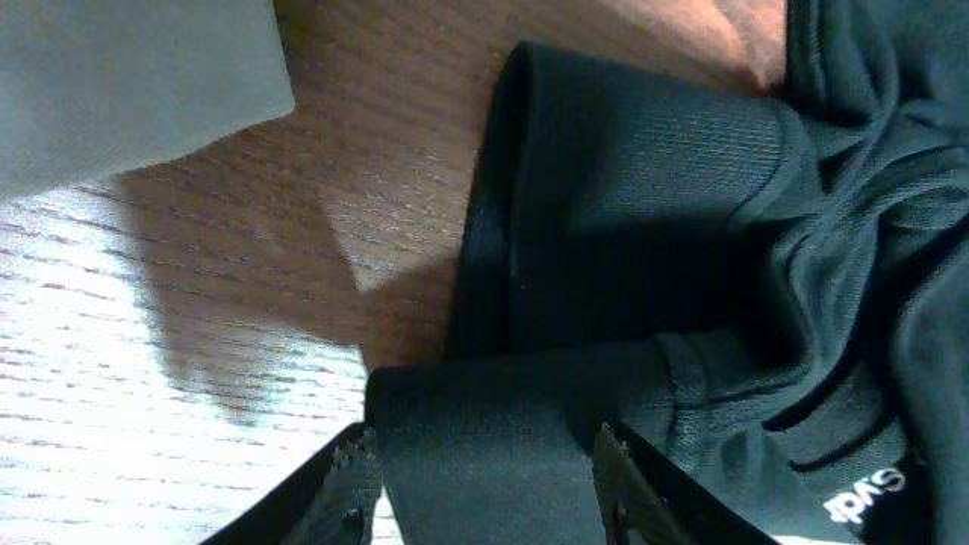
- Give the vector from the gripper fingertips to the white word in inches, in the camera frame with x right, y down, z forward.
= (4.2, 1.4, 1.9)
